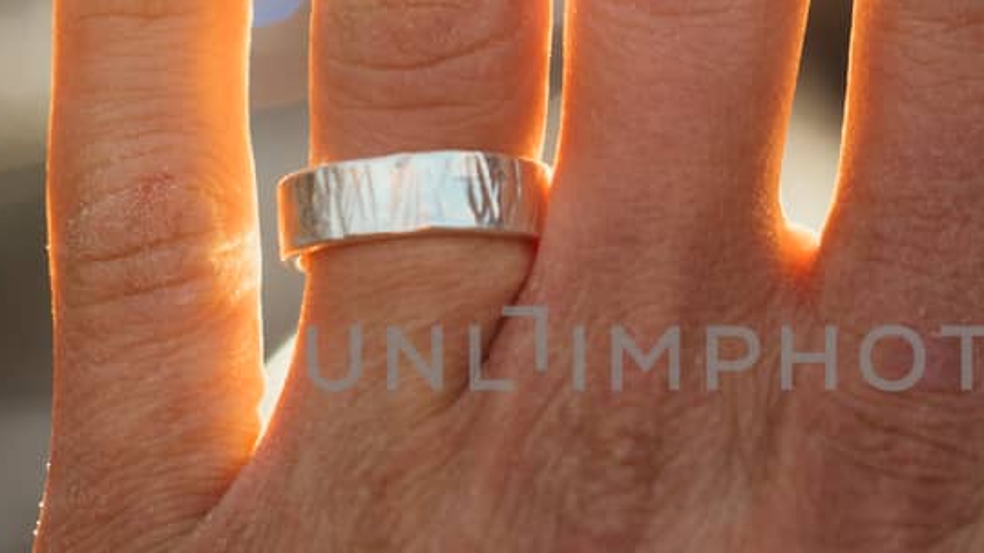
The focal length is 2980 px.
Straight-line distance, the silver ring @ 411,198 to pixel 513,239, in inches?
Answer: 0.4 inches
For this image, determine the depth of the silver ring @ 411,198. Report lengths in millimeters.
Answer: 242 millimeters
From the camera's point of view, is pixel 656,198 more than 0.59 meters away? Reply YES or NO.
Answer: NO
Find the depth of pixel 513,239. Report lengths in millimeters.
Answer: 244 millimeters
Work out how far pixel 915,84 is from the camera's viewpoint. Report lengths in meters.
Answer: 0.239 meters
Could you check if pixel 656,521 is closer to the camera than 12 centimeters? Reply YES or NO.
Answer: NO
